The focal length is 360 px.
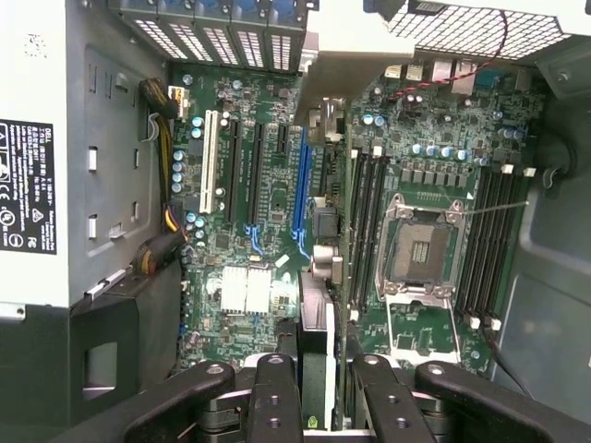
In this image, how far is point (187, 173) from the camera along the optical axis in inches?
12.51

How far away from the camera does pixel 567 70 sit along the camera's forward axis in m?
0.244

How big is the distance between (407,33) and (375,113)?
3.02 inches

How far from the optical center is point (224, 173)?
12.59 inches

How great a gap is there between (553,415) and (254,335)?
0.291 meters

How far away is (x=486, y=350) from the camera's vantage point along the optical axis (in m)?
0.361

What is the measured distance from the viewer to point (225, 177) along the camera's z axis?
12.61 inches

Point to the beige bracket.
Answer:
(346, 52)

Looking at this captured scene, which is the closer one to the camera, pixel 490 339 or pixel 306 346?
pixel 306 346

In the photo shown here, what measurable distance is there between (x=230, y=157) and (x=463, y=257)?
9.22 inches

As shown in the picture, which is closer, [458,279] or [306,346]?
[306,346]

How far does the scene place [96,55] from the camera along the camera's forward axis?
0.193m

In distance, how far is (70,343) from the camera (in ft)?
0.628

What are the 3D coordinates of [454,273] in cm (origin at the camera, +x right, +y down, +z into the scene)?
(15.2, 4.5, 34.3)

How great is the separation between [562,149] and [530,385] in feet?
0.663

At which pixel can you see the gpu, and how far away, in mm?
[316,323], 121 mm

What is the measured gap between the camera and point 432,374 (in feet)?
0.329

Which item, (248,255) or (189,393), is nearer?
(189,393)

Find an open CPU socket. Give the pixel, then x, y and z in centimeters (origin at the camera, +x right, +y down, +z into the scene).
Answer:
(419, 249), at (11.6, 2.2, 33.8)

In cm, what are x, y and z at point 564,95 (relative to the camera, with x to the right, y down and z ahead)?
(19.9, -9.6, 26.5)
